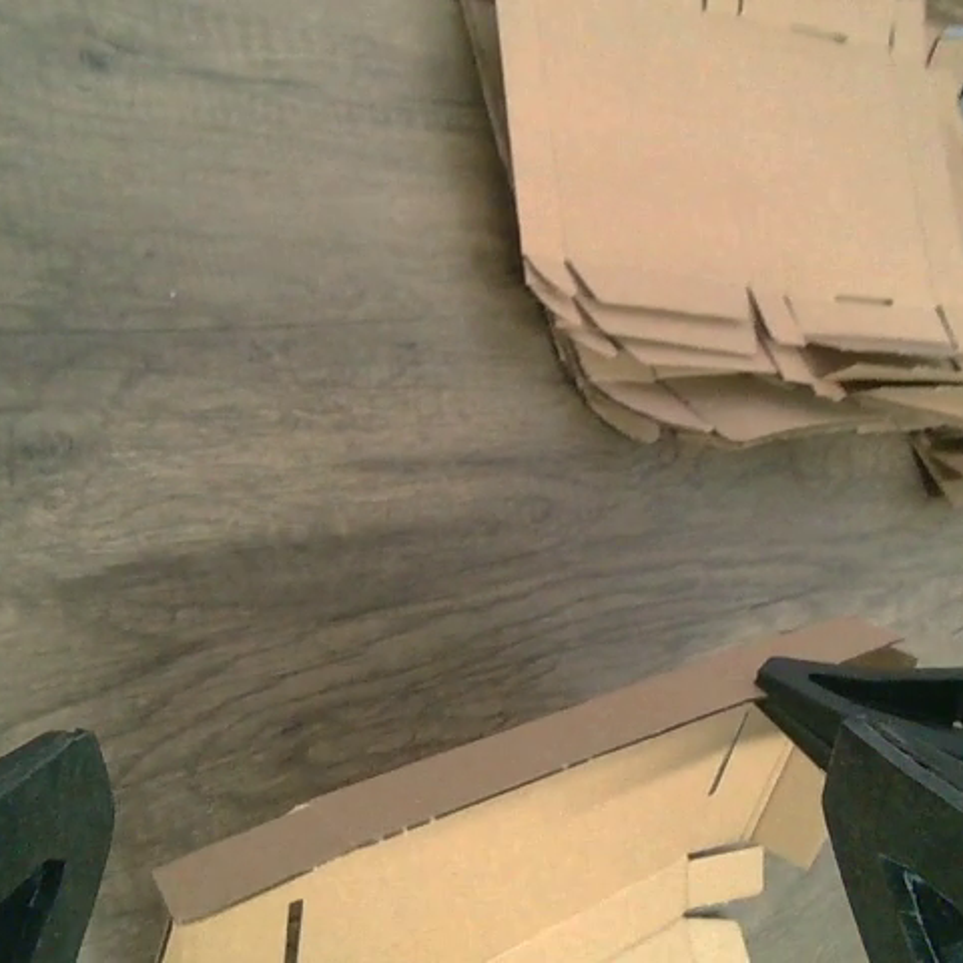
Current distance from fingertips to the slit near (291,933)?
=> Distance from the fingertips to the slit near (291,933): 164 millimetres.
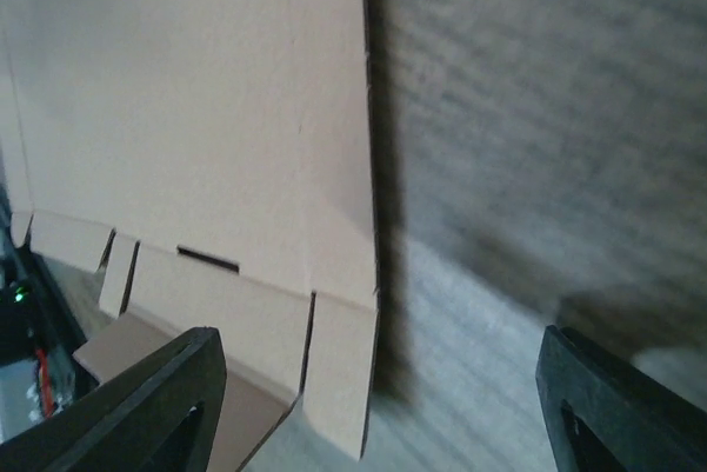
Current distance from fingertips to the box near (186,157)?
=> Distance from the fingertips to the box: 134 millimetres.
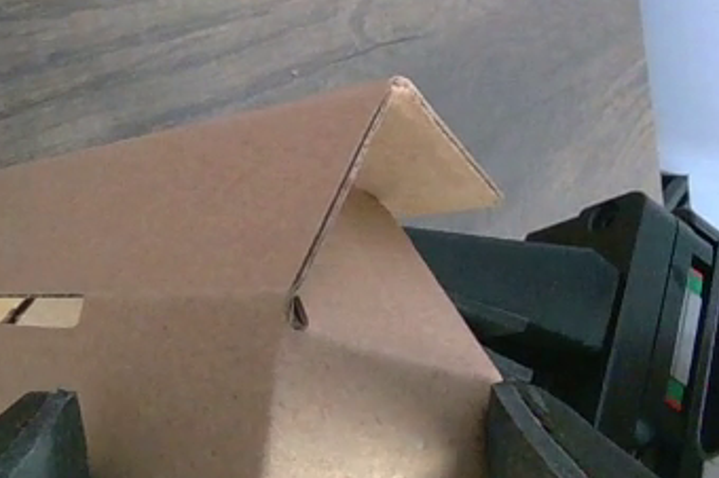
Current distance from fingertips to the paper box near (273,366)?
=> Distance from the fingertips to the paper box near (273,366): 15 millimetres.
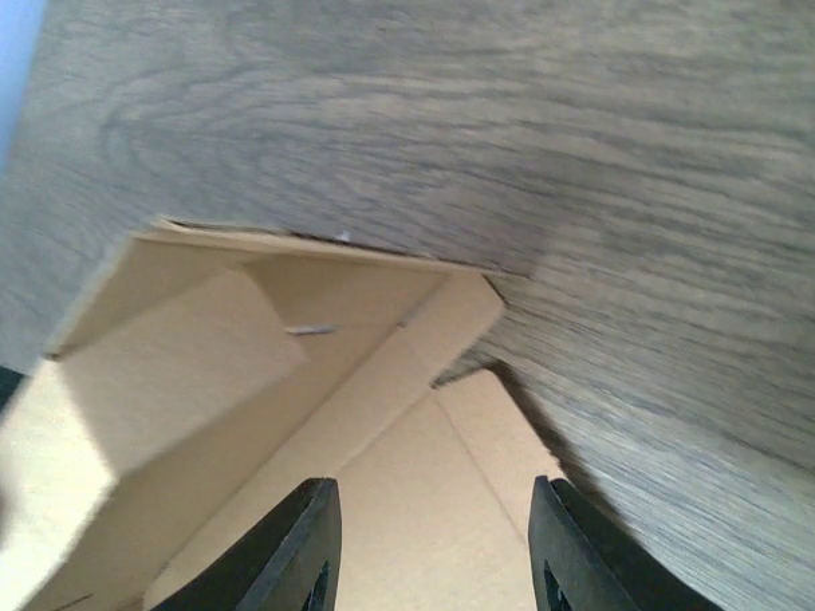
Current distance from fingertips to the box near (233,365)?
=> Distance from the fingertips to the box: 48 millimetres.
